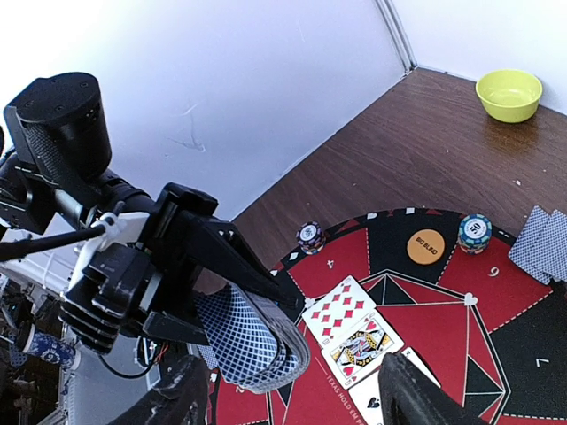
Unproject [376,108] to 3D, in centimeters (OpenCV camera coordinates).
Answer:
(18.3, -20.9, 57.8)

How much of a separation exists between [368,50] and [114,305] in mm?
689

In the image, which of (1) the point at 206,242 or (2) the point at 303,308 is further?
(2) the point at 303,308

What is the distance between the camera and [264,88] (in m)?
0.567

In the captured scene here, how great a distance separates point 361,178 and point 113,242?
419mm

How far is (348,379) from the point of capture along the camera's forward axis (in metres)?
0.299

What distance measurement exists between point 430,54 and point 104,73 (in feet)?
2.166

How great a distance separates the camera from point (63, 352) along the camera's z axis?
0.572 m

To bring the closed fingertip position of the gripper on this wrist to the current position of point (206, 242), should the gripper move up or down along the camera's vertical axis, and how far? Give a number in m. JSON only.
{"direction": "up", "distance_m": 0.037}

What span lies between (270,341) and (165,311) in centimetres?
6.9

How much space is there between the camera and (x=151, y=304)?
6.39 inches

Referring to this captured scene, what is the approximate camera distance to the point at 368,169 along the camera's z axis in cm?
49.0

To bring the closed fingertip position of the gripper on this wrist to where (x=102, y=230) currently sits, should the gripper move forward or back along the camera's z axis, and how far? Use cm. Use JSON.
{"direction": "forward", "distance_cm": 2.4}

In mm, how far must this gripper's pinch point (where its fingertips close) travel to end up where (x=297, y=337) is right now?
53

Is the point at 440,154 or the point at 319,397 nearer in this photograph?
the point at 319,397

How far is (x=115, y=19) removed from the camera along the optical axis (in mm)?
389

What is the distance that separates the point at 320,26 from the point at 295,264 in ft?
1.538

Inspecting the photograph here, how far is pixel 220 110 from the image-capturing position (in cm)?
55.7

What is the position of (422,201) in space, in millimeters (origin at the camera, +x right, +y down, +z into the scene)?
(189, -12, 396)

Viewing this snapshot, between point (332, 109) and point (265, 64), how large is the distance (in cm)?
18.7

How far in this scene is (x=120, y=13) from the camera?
38.7cm

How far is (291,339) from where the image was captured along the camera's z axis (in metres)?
0.144

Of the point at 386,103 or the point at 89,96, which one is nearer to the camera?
the point at 89,96

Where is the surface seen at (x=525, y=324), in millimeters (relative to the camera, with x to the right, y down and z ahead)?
(246, 118, 228)

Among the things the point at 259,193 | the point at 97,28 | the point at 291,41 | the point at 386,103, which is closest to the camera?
the point at 97,28

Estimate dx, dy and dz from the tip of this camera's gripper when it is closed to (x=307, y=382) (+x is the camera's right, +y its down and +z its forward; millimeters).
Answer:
(23, 154, 232)

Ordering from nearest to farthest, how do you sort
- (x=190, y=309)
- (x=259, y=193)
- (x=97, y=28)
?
1. (x=190, y=309)
2. (x=97, y=28)
3. (x=259, y=193)
